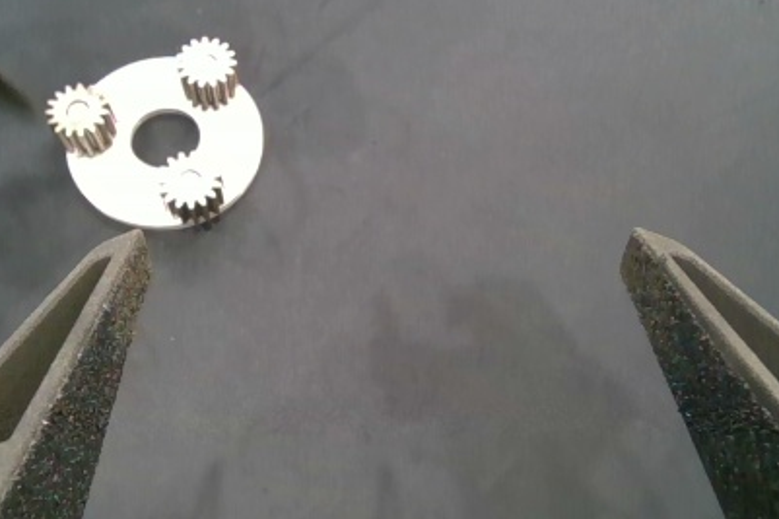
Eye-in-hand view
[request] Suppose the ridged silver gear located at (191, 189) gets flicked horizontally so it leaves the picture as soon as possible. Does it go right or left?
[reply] left
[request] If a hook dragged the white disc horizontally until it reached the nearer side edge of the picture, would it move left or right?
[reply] left
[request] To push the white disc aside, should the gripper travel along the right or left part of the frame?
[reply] left
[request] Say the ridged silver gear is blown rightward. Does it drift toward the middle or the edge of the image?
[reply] the middle
